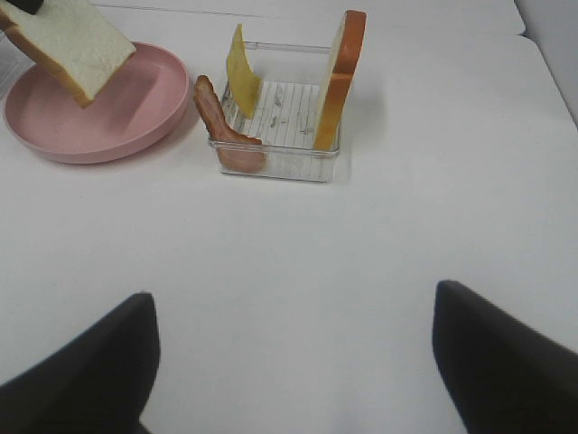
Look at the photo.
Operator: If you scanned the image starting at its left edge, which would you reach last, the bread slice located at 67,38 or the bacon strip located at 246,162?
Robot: The bacon strip
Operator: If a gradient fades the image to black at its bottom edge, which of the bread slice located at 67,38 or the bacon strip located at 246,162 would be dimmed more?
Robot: The bacon strip
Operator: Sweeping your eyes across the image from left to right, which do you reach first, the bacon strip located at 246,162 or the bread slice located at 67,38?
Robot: The bread slice
